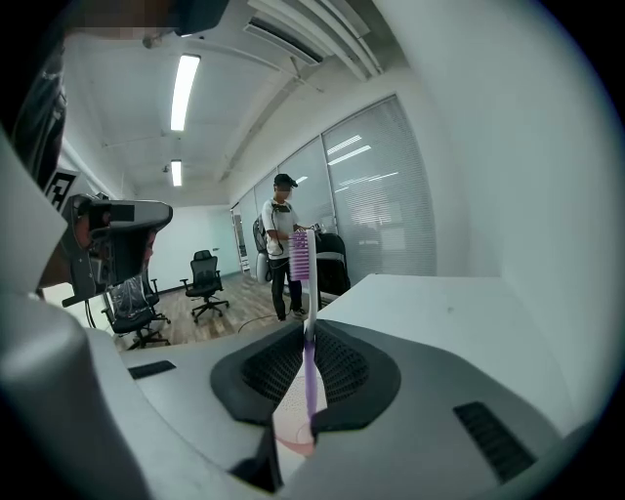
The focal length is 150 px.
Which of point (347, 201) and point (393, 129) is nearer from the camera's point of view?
point (393, 129)

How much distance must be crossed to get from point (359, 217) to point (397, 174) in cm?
60.7

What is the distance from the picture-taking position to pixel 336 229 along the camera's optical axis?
1.859 meters

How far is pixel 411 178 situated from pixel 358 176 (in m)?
0.561

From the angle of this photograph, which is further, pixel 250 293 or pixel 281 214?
pixel 250 293

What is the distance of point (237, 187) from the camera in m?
3.830

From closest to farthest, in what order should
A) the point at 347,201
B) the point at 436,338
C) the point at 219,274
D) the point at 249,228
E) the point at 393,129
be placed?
the point at 436,338, the point at 393,129, the point at 347,201, the point at 219,274, the point at 249,228

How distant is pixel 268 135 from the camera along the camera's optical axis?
244.2 centimetres

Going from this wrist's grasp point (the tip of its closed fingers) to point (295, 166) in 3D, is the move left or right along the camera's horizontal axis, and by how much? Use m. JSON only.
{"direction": "left", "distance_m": 0.220}

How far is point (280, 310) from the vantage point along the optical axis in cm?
157.0

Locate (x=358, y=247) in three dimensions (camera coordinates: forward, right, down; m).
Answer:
(1.707, 0.582, -0.021)

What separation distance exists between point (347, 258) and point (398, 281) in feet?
4.284

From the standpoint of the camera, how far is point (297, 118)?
6.135 feet

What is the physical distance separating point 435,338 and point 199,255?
306.4 cm

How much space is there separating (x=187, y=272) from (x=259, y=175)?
136.69 inches

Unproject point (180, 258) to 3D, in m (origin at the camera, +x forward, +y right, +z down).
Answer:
(3.489, -3.770, 0.260)

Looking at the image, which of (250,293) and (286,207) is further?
(250,293)

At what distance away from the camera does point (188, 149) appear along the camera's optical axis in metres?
2.354

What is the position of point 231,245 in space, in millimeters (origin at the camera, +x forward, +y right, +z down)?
(4602, -2600, -126)

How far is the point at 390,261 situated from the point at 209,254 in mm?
2852

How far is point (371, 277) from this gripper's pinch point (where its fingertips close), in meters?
0.642

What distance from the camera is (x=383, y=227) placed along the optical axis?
57.23 inches

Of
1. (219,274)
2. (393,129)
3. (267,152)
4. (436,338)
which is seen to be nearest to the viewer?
(436,338)

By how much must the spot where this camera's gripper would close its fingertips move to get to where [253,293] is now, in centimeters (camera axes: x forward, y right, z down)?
(267.7, -112.0, 82.8)

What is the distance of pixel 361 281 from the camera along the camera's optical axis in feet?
2.118

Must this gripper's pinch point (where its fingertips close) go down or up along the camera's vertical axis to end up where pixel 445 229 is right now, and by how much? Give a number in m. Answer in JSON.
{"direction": "up", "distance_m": 0.223}

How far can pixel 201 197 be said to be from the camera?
3.956 meters
